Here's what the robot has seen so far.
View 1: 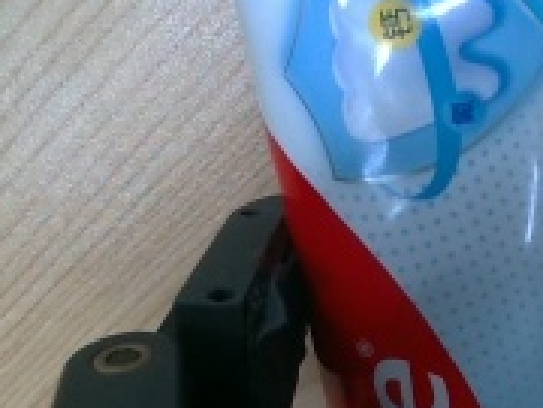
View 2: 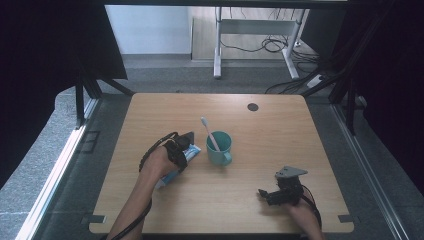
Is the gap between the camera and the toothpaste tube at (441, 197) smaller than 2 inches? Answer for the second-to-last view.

no

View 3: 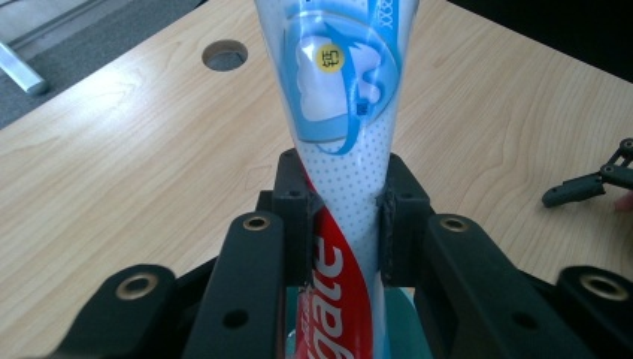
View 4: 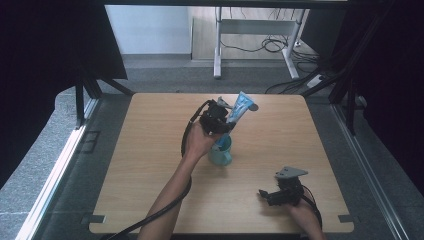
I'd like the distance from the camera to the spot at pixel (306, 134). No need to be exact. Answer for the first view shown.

3 inches.

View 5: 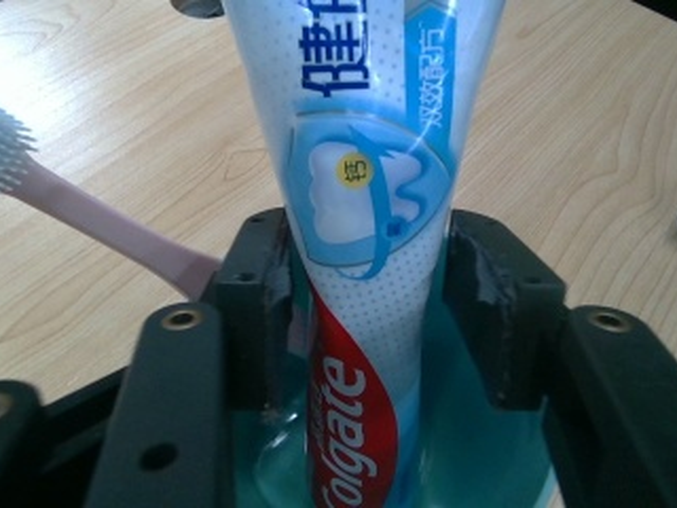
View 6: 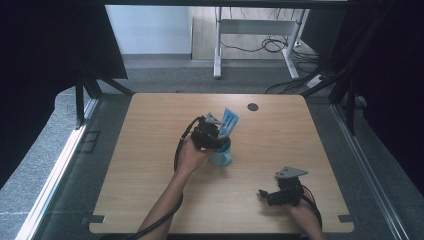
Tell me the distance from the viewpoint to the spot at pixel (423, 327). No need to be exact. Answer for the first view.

Depth: 3 inches.

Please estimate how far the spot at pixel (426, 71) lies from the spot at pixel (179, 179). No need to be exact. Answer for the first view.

They're about 2 inches apart.

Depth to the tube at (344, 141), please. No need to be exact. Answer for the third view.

It's roughly 3 inches from the lens.

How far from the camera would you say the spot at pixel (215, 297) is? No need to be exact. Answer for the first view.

3 inches from the camera.

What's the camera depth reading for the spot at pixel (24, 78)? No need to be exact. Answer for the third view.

Depth: 41 inches.

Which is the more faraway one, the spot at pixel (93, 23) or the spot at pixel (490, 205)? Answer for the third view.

The spot at pixel (93, 23) is more distant.

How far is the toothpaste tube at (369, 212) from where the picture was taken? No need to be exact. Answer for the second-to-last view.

I'd estimate 3 inches.

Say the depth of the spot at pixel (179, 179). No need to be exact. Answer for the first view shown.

Its depth is about 4 inches.

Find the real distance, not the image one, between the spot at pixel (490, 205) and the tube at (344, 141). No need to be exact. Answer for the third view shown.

It comes to 9 inches.

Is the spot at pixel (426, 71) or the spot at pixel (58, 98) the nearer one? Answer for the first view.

That would be the spot at pixel (426, 71).

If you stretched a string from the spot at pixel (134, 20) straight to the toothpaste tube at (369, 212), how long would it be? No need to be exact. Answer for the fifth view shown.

About 12 inches, straight-line.

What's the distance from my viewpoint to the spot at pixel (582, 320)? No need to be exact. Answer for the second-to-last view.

Approximately 3 inches.

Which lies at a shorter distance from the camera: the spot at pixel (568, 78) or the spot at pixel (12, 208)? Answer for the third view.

That's the spot at pixel (12, 208).

